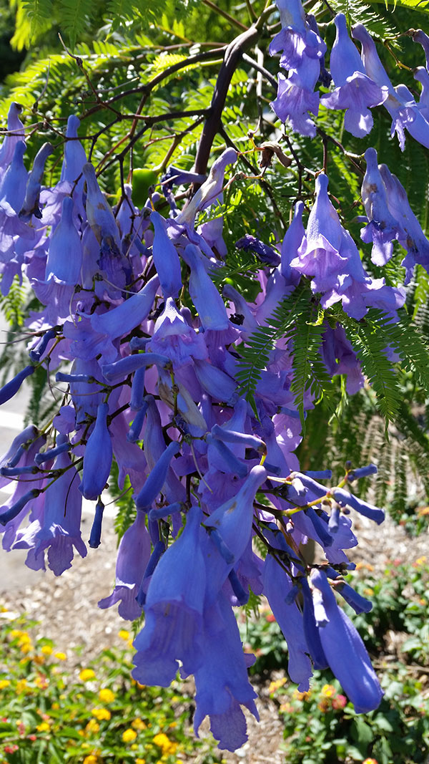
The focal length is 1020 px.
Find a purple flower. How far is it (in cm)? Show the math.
Position in the image: (174, 611)
Opposite edges: (159, 684), (195, 506)
Apparent size = sqrt((195 - 159)^2 + (684 - 506)^2) = 182 px
Real size: about 4.7 cm
Distance from the camera = focal length * real size / apparent size = 1020 * 4.7 / 182 = 26.3 cm
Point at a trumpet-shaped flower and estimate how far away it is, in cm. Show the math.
Position in the image: (344, 649)
Opposite edges: (312, 571), (370, 710)
Apparent size = sqrt((370 - 312)^2 + (710 - 571)^2) = 151 px
Real size: about 3.9 cm
Distance from the camera = focal length * real size / apparent size = 1020 * 3.9 / 151 = 26.3 cm
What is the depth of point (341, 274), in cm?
30.7
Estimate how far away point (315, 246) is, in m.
0.308
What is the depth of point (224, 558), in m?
0.266
